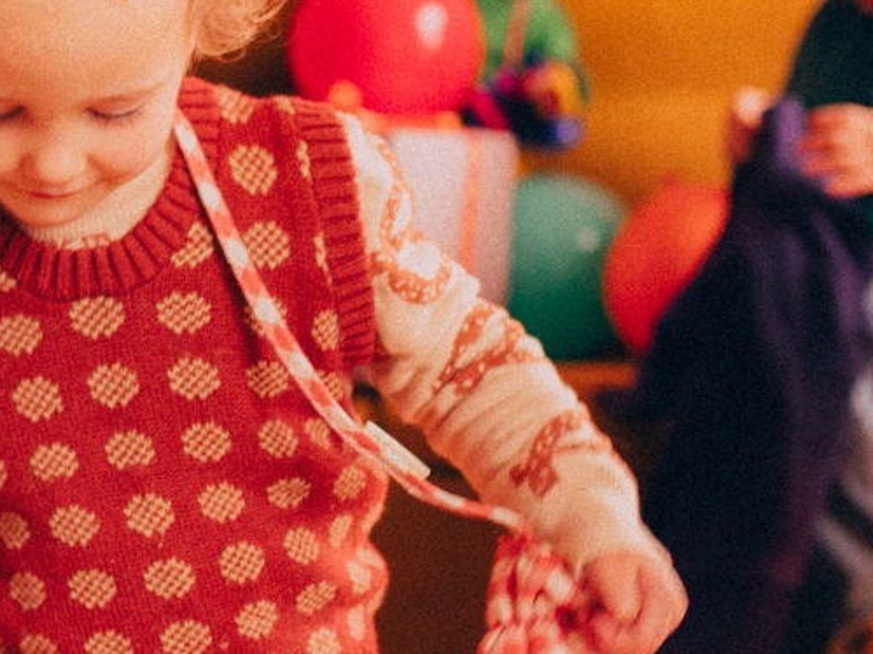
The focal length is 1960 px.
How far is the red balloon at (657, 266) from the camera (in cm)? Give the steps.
Opposite edges: (719, 187), (621, 339)
Physical size ≈ 19.3 cm
Size in the image = √((719 - 621)² + (339 - 187)²) = 181 px
Distance = focal length × physical size / size in the image = 1960 × 19.3 / 181 = 209.0 cm
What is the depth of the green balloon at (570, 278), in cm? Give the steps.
Opposite edges: (565, 174), (560, 361)
Physical size ≈ 21.4 cm
Size in the image = √((565 - 560)² + (361 - 174)²) = 187 px
Distance = focal length × physical size / size in the image = 1960 × 21.4 / 187 = 224.3 cm
